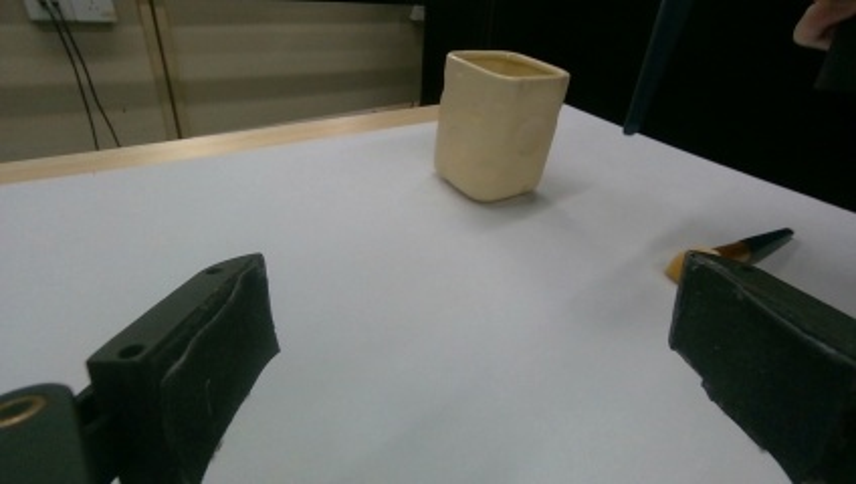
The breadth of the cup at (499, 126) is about 0.096 m.
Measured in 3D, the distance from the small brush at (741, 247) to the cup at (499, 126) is 0.213 m.
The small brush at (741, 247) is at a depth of 0.341 m.
